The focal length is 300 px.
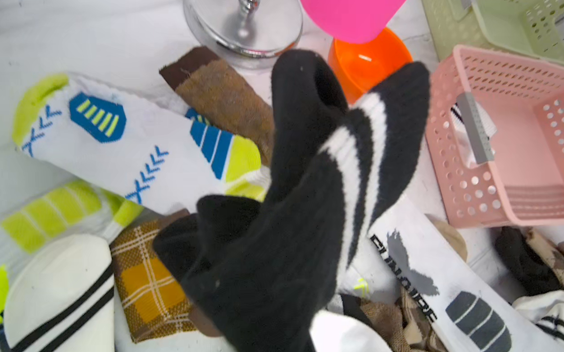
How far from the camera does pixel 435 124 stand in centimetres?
40.0

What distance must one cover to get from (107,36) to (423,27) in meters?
0.465

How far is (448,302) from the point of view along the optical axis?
0.326 m

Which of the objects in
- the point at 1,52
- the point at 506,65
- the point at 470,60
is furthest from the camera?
the point at 506,65

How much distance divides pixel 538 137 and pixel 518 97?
0.070 meters

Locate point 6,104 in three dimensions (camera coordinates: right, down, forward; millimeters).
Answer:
(-232, -57, 243)

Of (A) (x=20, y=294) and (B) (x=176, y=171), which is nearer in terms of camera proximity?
(A) (x=20, y=294)

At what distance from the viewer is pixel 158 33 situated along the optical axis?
12.33 inches

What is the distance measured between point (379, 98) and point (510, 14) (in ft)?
2.491

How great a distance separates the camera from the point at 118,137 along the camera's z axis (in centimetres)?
24.6

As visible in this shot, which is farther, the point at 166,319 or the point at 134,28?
the point at 134,28

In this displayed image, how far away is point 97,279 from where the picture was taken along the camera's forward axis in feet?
0.713

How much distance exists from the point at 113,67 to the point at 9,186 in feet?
0.426

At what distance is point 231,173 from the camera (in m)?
0.280

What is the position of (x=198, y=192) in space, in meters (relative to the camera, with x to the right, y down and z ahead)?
(-0.072, 0.013, 0.262)

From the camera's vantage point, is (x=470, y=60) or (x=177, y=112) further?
(x=470, y=60)

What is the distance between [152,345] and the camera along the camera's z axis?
0.240 m

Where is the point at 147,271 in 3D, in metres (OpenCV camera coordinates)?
(-0.103, 0.068, 0.233)

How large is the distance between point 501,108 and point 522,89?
39 millimetres

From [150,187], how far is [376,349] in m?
0.204

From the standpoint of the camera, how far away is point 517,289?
0.403 meters

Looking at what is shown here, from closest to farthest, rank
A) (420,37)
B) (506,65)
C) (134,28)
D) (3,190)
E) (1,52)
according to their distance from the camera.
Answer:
(3,190)
(1,52)
(134,28)
(506,65)
(420,37)

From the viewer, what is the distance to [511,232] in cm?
39.4
